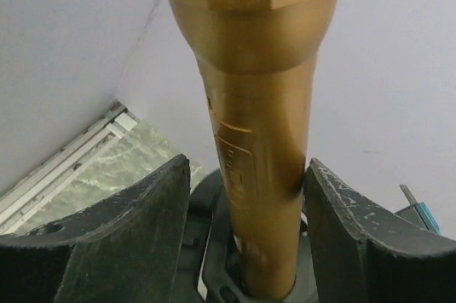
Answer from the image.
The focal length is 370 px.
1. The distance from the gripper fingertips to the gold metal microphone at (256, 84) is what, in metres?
Estimated at 0.059 metres.
